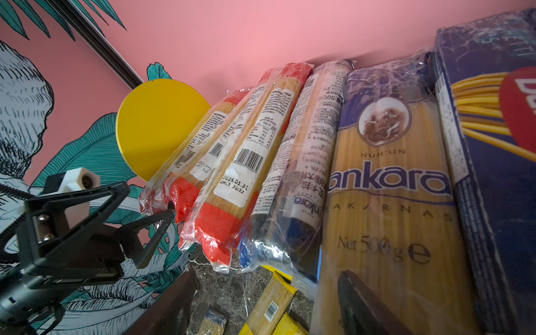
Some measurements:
Q1. From the camera's perspective, is 'to the left of the spaghetti pack at (484, 60)' a wrong description of where the half-yellow pasta package at (395, 282) is?
[A] no [B] yes
A1. [A] no

Q2. Scanning the photo from the right edge inward, does the half-yellow pasta package at (395, 282) show up earlier than the spaghetti pack at (484, 60)?
[A] no [B] yes
A2. [A] no

